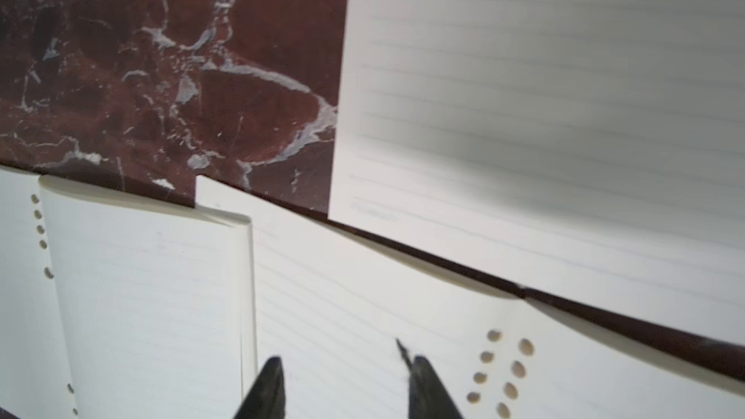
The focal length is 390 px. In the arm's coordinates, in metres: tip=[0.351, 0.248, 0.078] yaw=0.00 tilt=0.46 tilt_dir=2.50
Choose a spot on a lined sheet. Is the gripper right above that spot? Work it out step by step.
Lined sheet: pixel (625, 29)
Where the gripper would land: (404, 265)
Offset right in the picture ≈ 0.063 m
Offset up in the picture ≈ 0.081 m
Picture right, in the arm's axes = (cos(yaw), sin(yaw)) = (cos(0.00), sin(0.00)) = (1.000, 0.000)
Picture up, in the arm's axes = (-sin(yaw), cos(yaw)) = (0.000, 1.000)
Move = offset right * picture right + offset up * picture up = 0.063 * (1.000, 0.000) + 0.081 * (0.000, 1.000) = (0.063, 0.081) m
New position = tip + move = (0.351, 0.248) + (0.063, 0.081) = (0.414, 0.329) m
Length of the move = sqrt(0.063^2 + 0.081^2) = 0.103 m
Lined up (within 0.02 m)? 0.103 >= 0.02, so no
